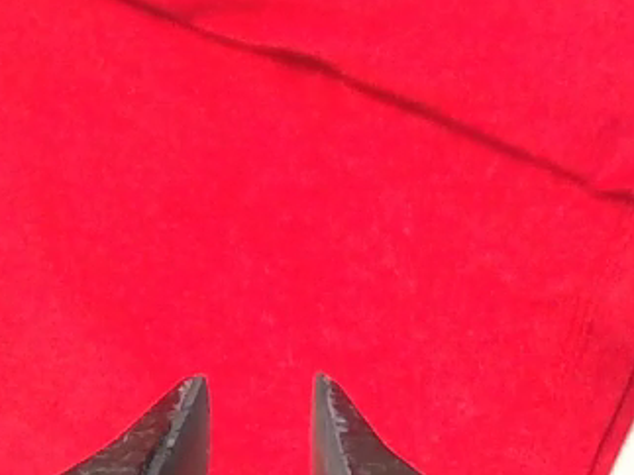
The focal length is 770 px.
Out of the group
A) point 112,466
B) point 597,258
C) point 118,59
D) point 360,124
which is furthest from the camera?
point 118,59

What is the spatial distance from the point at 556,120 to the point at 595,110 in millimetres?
13

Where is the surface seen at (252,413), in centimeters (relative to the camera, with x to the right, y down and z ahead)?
(-2.5, 6.7, 29.0)

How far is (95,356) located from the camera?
0.304m

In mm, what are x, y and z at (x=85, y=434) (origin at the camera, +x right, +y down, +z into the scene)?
(-93, 79, 302)

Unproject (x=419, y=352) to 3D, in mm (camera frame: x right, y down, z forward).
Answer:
(37, 42, 281)

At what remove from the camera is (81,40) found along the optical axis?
0.319 m

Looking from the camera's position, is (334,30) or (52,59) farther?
(52,59)

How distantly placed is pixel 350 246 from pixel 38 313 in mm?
131

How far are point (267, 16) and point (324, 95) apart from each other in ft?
0.121

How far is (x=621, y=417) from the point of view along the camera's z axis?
0.266 meters

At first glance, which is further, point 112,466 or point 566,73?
point 566,73

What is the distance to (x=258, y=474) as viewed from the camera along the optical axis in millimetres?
287

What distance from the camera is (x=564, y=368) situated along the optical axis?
0.887 feet

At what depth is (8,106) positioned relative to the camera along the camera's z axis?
1.058ft

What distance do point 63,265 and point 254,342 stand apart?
0.282ft

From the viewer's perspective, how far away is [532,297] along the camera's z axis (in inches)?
10.81

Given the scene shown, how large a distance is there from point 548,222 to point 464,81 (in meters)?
0.059

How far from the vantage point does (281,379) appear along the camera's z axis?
289mm

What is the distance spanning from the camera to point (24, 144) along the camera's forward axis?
31.9 cm

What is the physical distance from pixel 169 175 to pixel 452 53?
0.116 metres

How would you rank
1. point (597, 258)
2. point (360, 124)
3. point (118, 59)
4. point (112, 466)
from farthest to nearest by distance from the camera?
point (118, 59) > point (360, 124) > point (597, 258) > point (112, 466)

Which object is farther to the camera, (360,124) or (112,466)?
(360,124)
